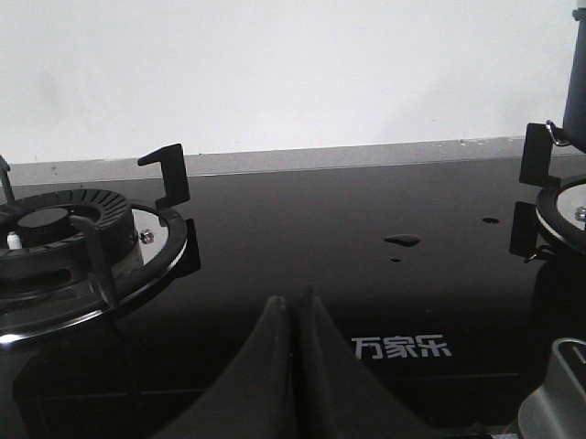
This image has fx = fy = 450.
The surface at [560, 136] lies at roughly 34 cm from the camera.
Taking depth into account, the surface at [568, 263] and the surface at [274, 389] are 28 cm apart.
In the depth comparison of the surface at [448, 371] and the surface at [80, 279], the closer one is the surface at [448, 371].
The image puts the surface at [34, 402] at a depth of 21 cm.
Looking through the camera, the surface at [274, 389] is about 7 cm away.
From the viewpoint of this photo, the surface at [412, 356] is 22 cm away.
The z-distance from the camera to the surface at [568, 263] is 29 cm.
